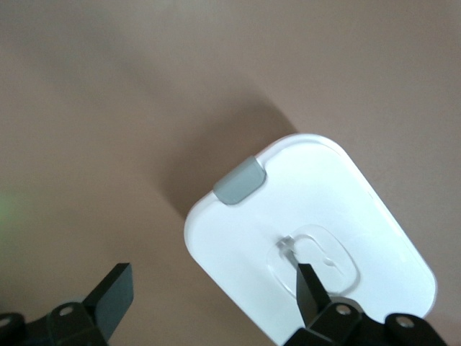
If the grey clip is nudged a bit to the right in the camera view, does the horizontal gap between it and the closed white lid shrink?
Yes.
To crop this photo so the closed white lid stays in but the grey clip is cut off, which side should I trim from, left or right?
Left.
